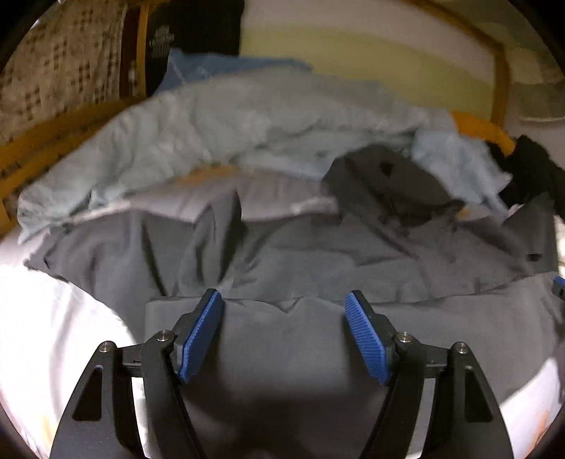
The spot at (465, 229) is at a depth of 29.5 cm.
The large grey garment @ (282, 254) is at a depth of 25.1 cm.
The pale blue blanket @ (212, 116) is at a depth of 47.8 cm.
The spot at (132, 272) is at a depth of 20.3 cm.
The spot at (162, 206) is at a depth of 34.5 cm.
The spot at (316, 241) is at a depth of 27.3 cm.
